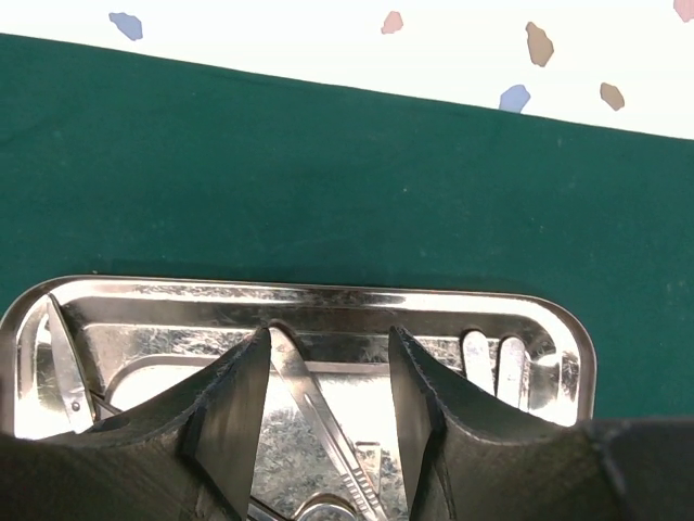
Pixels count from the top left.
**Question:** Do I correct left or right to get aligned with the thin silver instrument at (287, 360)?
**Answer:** left

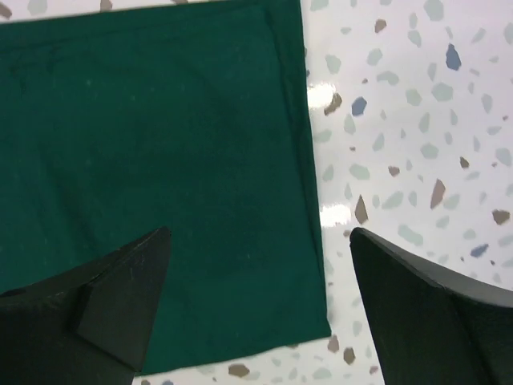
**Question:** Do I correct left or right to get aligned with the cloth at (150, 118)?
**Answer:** left

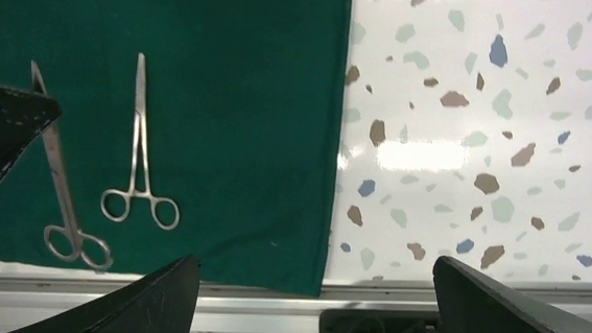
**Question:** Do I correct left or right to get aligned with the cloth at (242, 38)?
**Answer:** left

